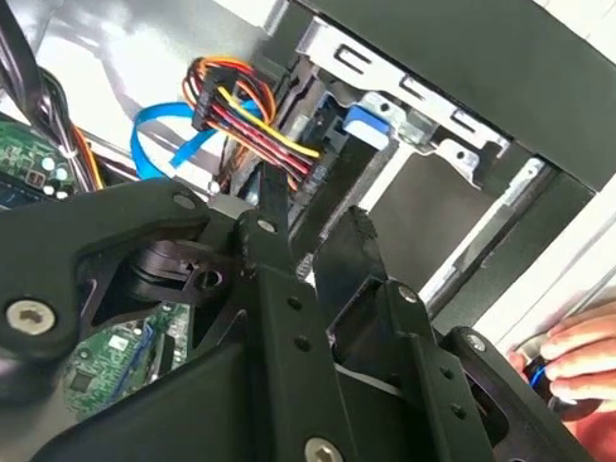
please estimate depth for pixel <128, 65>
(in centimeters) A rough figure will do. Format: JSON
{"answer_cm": 31}
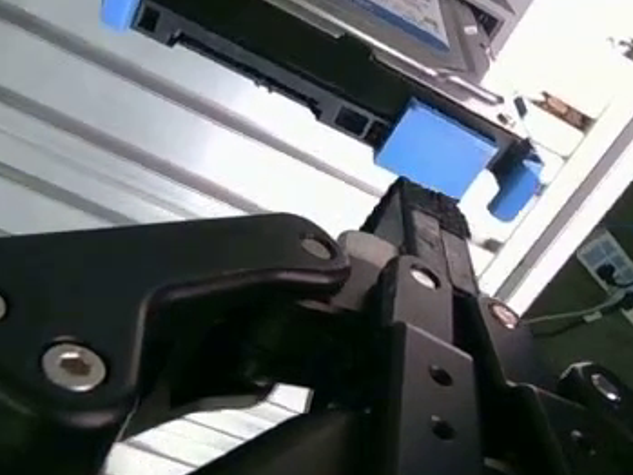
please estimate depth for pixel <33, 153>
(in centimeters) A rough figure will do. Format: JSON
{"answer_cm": 37}
